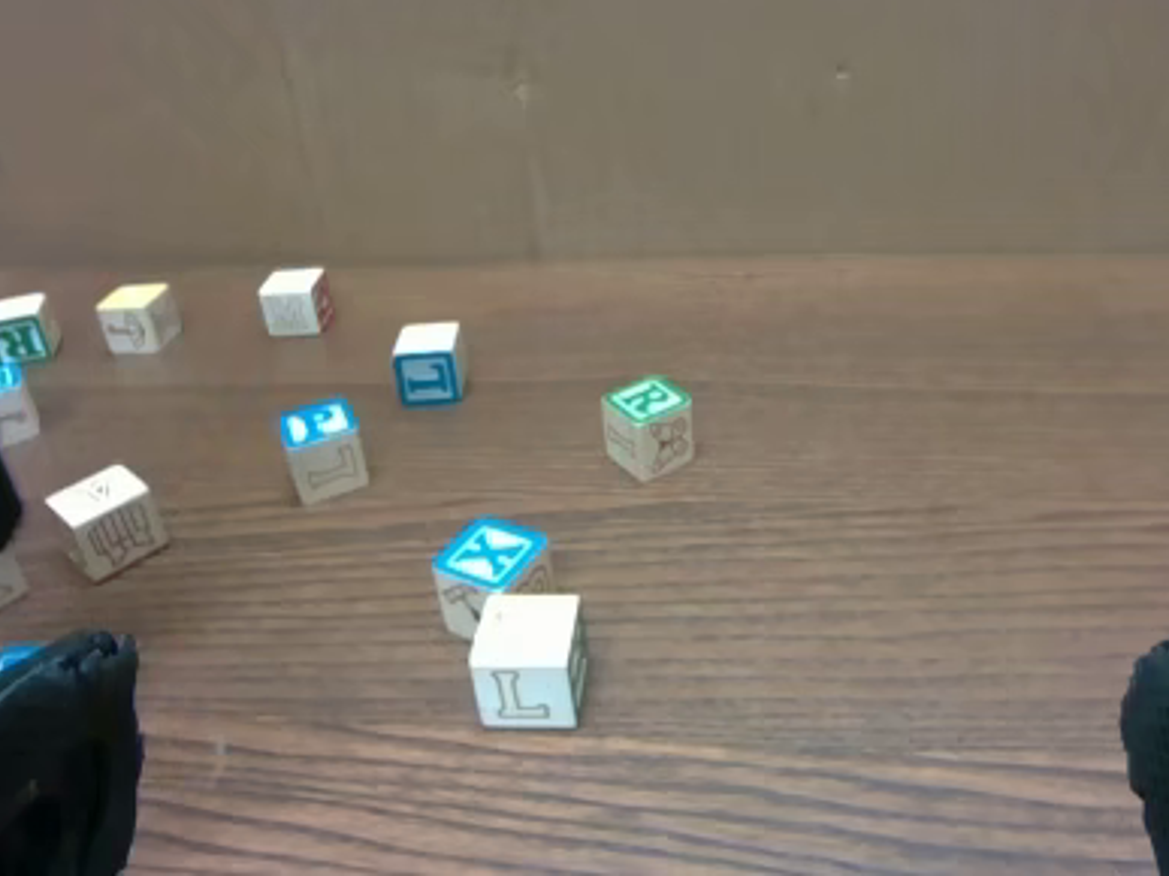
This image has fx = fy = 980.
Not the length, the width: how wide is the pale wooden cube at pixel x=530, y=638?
0.035m
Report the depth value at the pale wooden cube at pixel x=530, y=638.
0.302m
